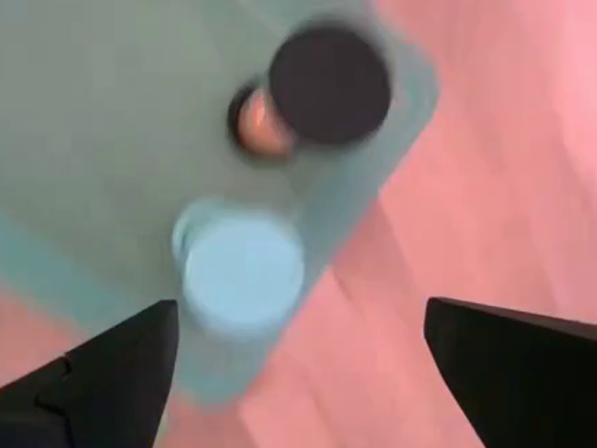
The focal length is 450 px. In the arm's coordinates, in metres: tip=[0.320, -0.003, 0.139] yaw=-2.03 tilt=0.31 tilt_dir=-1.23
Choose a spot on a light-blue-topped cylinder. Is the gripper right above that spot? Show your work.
Light-blue-topped cylinder: pixel (238, 267)
Spot straight below the gripper: (263, 275)
Offset right in the image ≈ -0.009 m
Offset up in the image ≈ 0.003 m
Image right, in the arm's axes = (cos(yaw), sin(yaw)) = (cos(-2.03), sin(-2.03)) = (-0.443, -0.896)
Image up, in the arm's axes = (-sin(yaw), cos(yaw)) = (0.896, -0.443)
Move = offset right · image right + offset up · image up = -0.009 · (-0.443, -0.896) + 0.003 · (0.896, -0.443) = (0.007, 0.007) m
New position = tip + move = (0.320, -0.003) + (0.007, 0.007) = (0.327, 0.004) m
Length of the move = √(0.007² + 0.007²) = 0.010 m
Lined up (within 0.02 m)? 0.010 < 0.02, so yes
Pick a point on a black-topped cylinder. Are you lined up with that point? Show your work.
Black-topped cylinder: pixel (329, 84)
Spot straight below the gripper: (263, 275)
Offset right in the image ≈ 0.024 m
Offset up in the image ≈ 0.067 m
Image right, in the arm's axes = (cos(yaw), sin(yaw)) = (cos(-2.03), sin(-2.03)) = (-0.443, -0.896)
Image up, in the arm's axes = (-sin(yaw), cos(yaw)) = (0.896, -0.443)
Move = offset right · image right + offset up · image up = 0.024 · (-0.443, -0.896) + 0.067 · (0.896, -0.443) = (0.049, -0.051) m
New position = tip + move = (0.320, -0.003) + (0.049, -0.051) = (0.369, -0.054) m
Length of the move = √(0.049² + (-0.051)²) = 0.071 m
Lined up (within 0.02 m)? 0.071 ≥ 0.02, so no
